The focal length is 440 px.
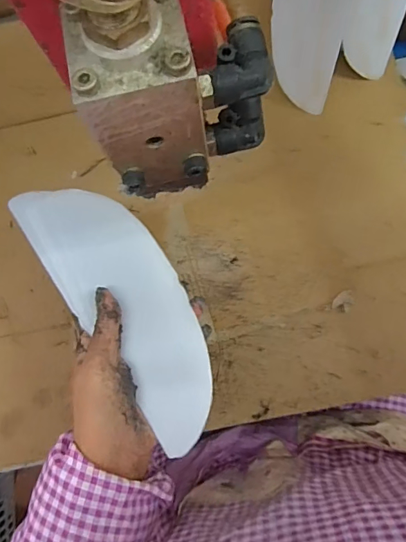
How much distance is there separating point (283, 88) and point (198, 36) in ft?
1.250

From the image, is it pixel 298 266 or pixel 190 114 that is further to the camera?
pixel 298 266

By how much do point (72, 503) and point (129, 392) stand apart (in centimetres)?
7.7

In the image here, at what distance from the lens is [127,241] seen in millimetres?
355

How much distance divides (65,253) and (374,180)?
0.341 m

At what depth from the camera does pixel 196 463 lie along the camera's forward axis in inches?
19.82

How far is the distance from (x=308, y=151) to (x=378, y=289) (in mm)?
169

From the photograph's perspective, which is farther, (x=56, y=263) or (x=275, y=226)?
(x=275, y=226)

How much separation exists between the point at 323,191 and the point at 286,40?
0.537ft

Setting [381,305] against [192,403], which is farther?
[381,305]

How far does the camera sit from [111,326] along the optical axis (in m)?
0.326

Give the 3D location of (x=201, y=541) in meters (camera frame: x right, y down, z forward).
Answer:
(-0.001, 0.187, 0.329)

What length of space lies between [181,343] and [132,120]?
24.6cm

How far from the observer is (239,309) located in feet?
1.543

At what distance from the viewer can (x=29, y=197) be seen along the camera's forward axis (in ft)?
1.164

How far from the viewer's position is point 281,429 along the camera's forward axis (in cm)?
50.6

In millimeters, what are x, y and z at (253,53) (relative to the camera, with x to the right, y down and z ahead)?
(17, -73, 141)

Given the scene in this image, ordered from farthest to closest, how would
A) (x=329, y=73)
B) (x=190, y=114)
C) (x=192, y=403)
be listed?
1. (x=329, y=73)
2. (x=192, y=403)
3. (x=190, y=114)

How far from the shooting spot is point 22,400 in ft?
1.572

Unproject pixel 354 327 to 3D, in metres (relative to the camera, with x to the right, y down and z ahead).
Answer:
(0.156, 0.056, 0.461)

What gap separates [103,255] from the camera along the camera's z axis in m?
0.351

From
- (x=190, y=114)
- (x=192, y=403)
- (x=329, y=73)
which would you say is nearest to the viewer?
(x=190, y=114)

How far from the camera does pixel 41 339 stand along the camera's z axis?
49.2cm
